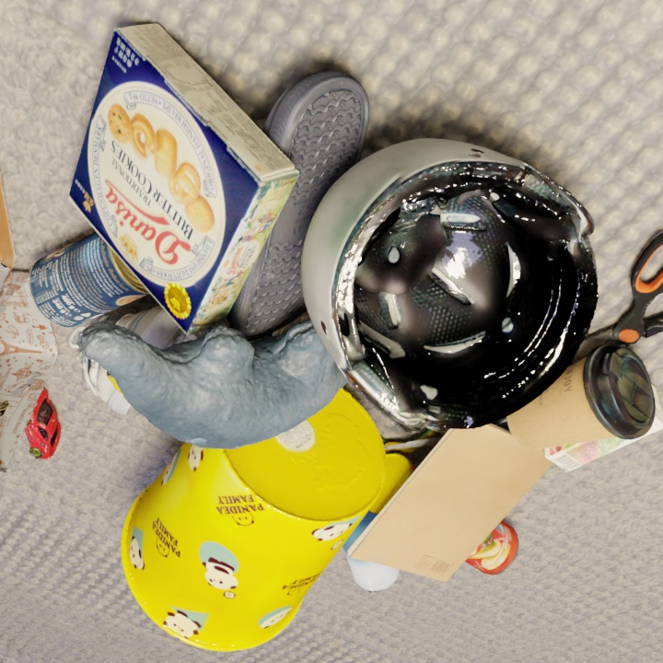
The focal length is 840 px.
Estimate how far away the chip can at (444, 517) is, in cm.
99.5
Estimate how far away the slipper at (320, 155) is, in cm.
72.5
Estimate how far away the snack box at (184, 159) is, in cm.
68.7
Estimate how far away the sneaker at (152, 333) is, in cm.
84.3
